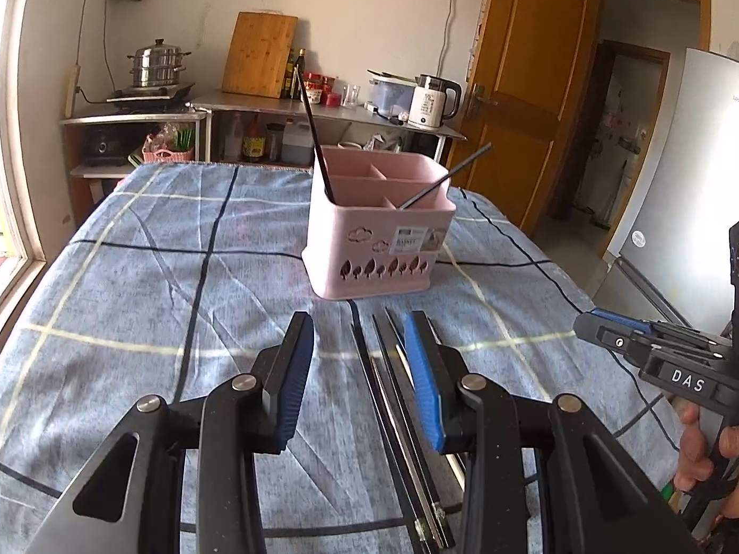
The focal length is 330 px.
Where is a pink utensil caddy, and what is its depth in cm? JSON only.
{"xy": [366, 246], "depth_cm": 33.3}
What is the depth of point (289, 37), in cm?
136.3
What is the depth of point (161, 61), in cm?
105.4
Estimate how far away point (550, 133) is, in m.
1.59
